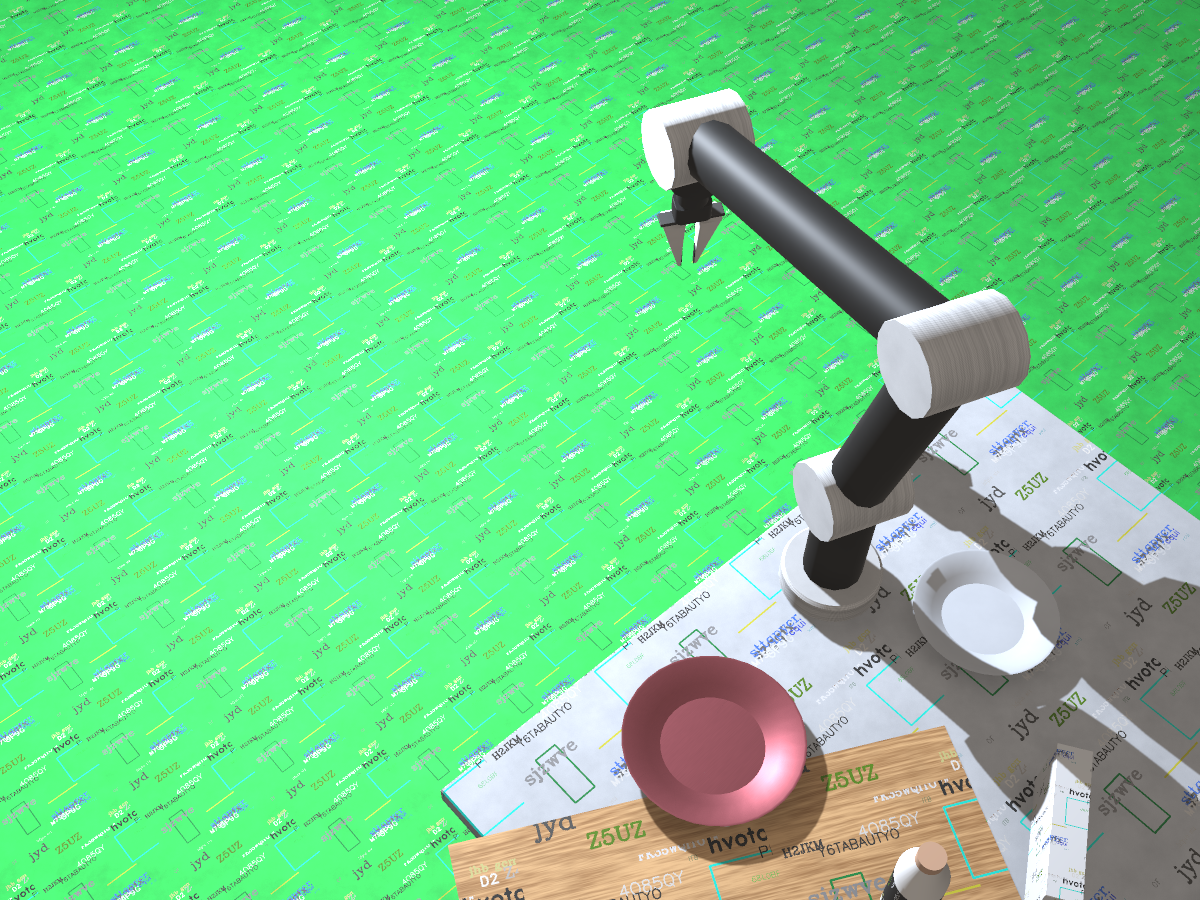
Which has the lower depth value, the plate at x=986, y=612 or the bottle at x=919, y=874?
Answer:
The bottle is closer to the camera.
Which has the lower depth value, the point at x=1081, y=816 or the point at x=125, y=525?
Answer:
The point at x=1081, y=816 is closer to the camera.
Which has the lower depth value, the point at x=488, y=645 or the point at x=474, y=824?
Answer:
The point at x=474, y=824 is closer to the camera.
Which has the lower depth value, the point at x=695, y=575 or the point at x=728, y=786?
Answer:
The point at x=728, y=786 is closer to the camera.
